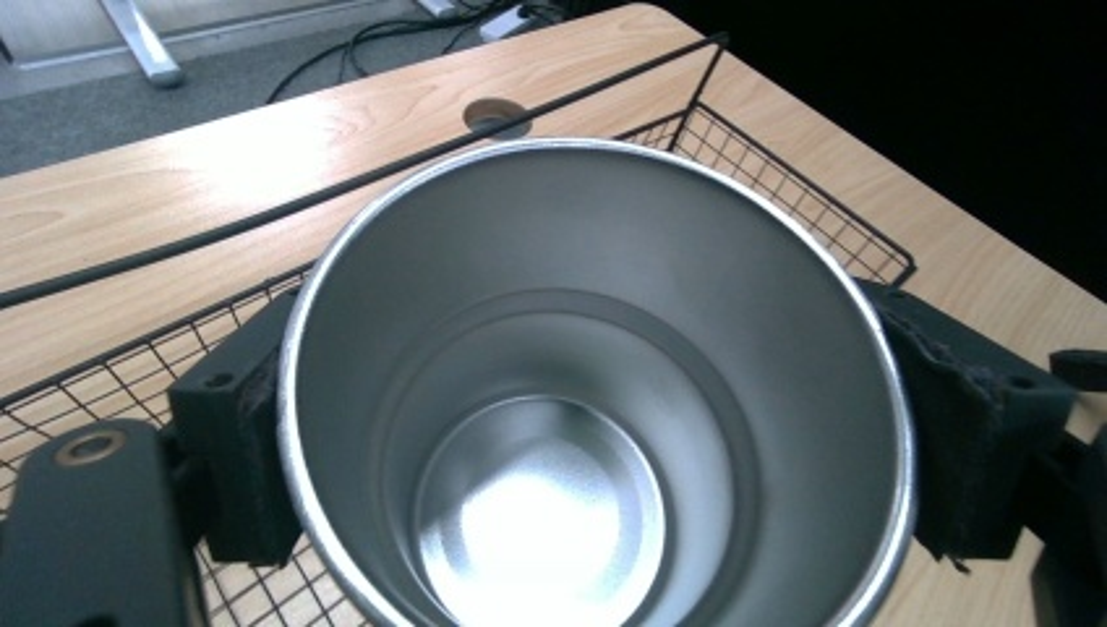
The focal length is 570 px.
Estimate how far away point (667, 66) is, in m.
0.485
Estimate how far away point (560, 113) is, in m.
0.421
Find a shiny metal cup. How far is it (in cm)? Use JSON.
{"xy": [596, 427], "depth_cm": 11.6}
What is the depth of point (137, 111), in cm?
130.8
